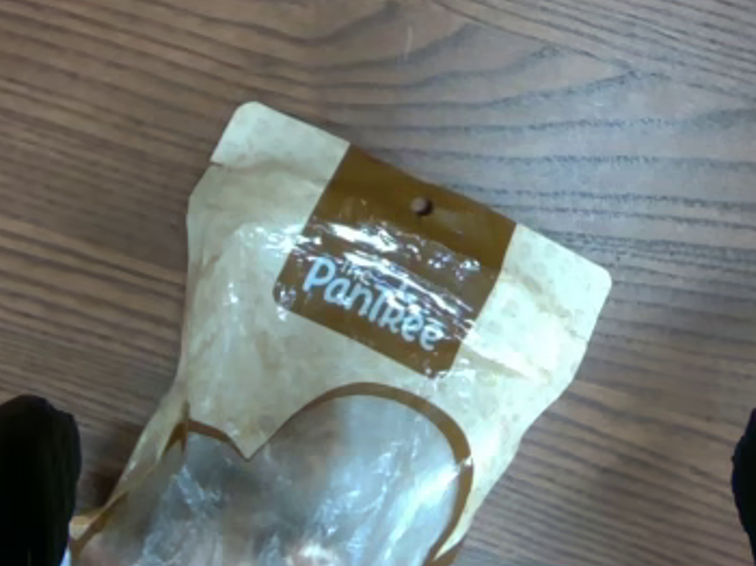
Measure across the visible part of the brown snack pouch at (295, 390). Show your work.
Physical span ≈ 12.6 cm
Edges: (185, 346), (499, 472)
Apparent span = √((499 - 185)² + (472 - 346)²) = 338 px
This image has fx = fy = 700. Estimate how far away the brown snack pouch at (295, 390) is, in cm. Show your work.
Distance from the camera = focal length · physical span / apparent span = 700 · 12.6 / 338 = 26.1 cm
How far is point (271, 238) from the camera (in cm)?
24.1
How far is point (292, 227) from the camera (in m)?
0.243
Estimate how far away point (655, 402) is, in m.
0.269
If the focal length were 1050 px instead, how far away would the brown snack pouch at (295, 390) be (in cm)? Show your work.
Distance from the camera = focal length · physical span / apparent span = 1050 · 12.6 / 338 = 39.1 cm
